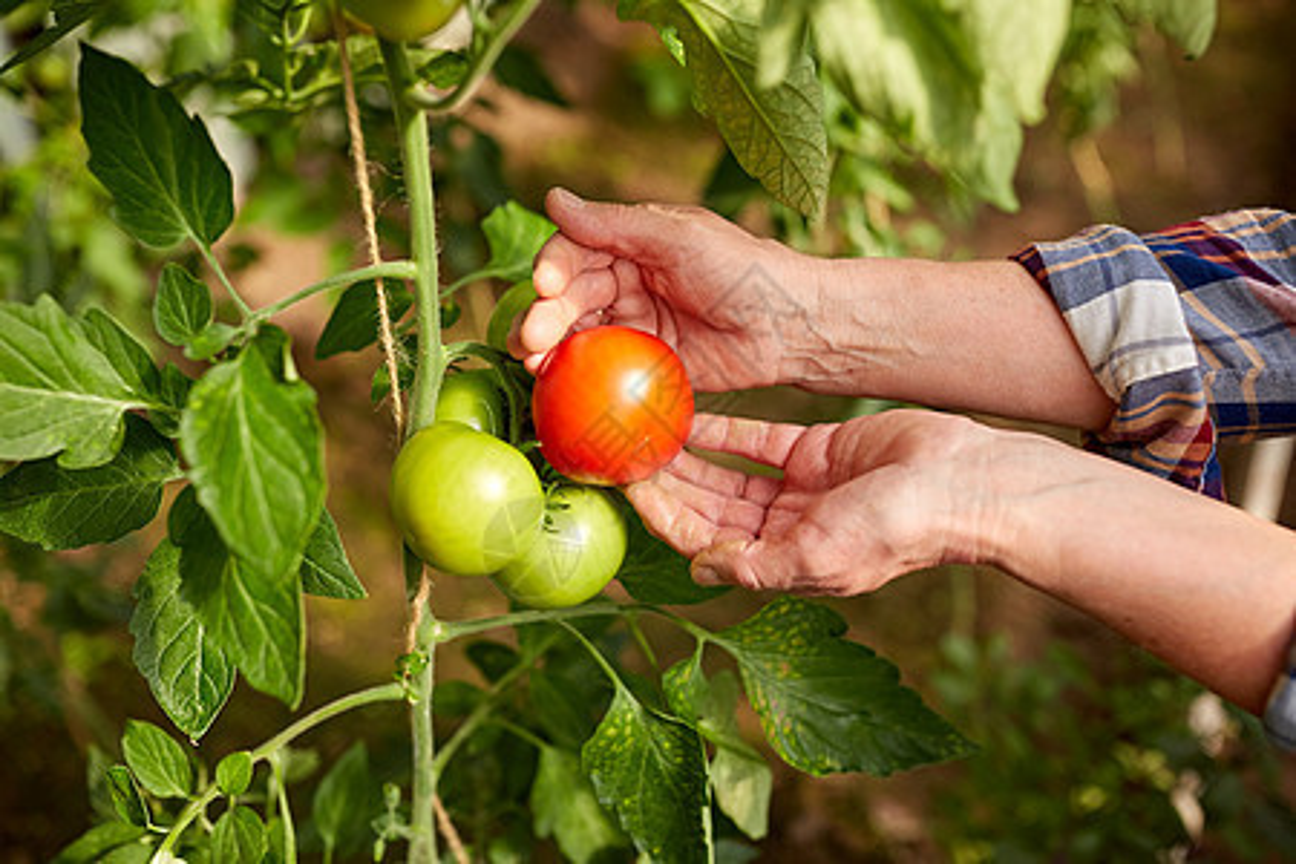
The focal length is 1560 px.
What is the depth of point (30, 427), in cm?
62.4
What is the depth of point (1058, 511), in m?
0.735
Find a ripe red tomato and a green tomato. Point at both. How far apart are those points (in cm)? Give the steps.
Ripe red tomato: at (612, 407), depth ~ 70.7 cm
Green tomato: at (465, 499), depth ~ 64.8 cm
Offset across the image ~ 7.1 cm
Depth offset = 70.7 - 64.8 = 5.9 cm
Distance = sqrt(offset across the image**2 + depth offset**2) = sqrt(7.1**2 + 5.9**2) = 9.2 cm
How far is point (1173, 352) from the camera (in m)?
0.803
